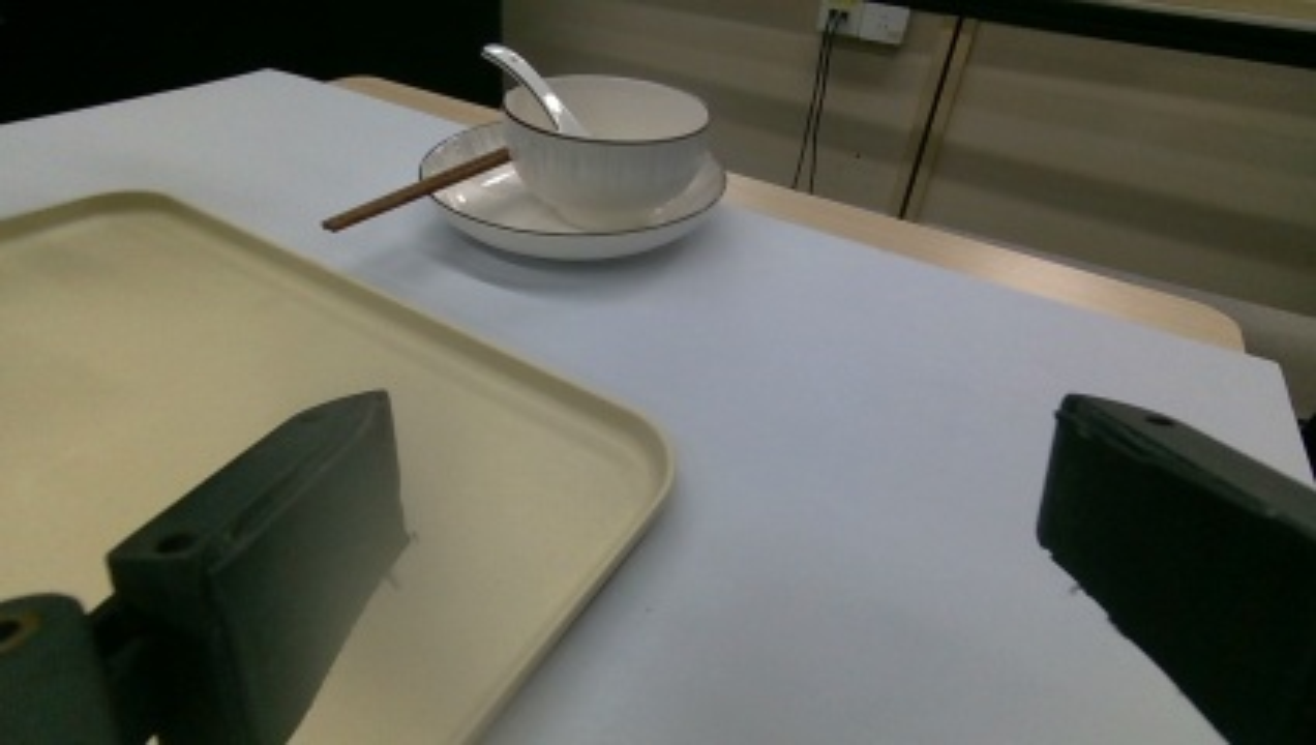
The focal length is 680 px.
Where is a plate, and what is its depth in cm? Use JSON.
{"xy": [510, 234], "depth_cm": 34.0}
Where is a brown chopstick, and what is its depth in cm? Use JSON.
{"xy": [377, 209], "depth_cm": 34.8}
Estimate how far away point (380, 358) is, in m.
0.291
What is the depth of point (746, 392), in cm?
29.6
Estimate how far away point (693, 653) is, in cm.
20.0
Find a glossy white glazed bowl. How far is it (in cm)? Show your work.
Location: (606, 178)
Opposite edges: (510, 152), (706, 152)
Size in pixels = 706 − 510 = 196 px
Physical size ≈ 10.2 cm
Distance from the camera = focal length × physical size / size in pixels = 680 × 10.2 / 196 = 35.4 cm
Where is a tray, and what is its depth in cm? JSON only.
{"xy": [181, 333], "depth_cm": 29.6}
